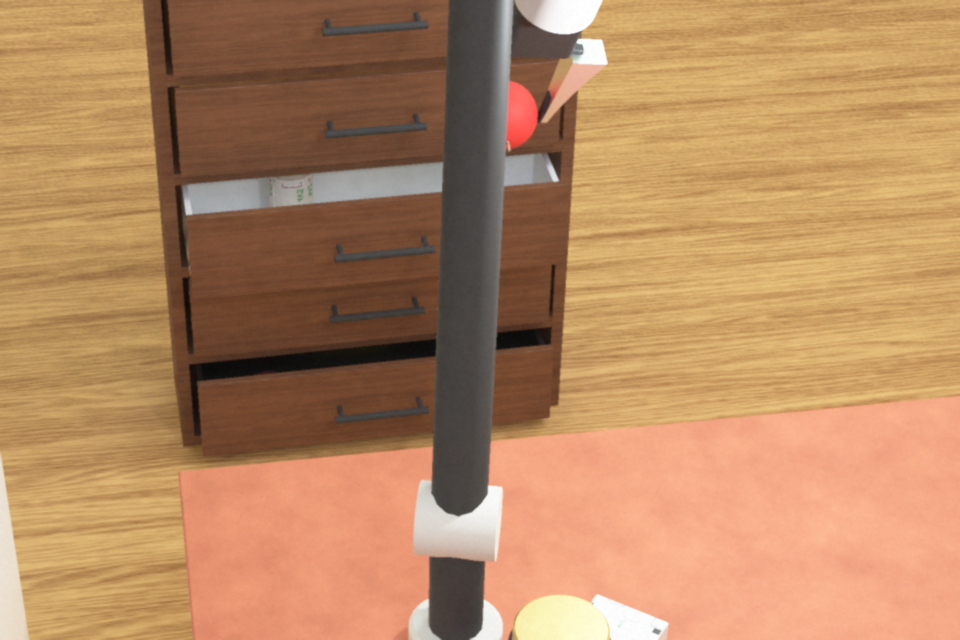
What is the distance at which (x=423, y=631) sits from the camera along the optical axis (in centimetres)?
176.2

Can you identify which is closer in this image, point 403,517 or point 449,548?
point 449,548

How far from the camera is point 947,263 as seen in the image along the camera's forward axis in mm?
3496

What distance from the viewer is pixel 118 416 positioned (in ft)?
10.202

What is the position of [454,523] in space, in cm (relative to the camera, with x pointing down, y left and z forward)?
(16.8, 2.1, 166.9)

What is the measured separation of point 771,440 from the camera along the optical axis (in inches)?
80.14

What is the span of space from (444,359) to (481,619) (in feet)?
0.899

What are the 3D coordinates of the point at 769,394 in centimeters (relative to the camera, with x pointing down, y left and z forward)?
(11.8, -45.7, 319.3)

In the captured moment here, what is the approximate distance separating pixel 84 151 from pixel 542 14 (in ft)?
7.151

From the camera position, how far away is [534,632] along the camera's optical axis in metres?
1.635

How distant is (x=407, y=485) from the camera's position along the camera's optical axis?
196.7 cm

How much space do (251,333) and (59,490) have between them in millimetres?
368

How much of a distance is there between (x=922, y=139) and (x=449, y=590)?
92.41 inches

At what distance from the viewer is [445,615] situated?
5.694 ft

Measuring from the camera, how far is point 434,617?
174.7 centimetres

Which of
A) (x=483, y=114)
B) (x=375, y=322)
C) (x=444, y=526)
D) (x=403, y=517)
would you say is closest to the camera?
(x=483, y=114)

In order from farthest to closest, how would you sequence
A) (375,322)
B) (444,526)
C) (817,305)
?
(817,305) > (375,322) > (444,526)

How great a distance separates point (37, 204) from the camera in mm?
3572

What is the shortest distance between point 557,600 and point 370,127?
1.200 m

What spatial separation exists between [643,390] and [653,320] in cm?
18.8

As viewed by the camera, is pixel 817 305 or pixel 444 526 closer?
pixel 444 526

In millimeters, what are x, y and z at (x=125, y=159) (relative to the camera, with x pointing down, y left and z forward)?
(-294, 648, 3697)
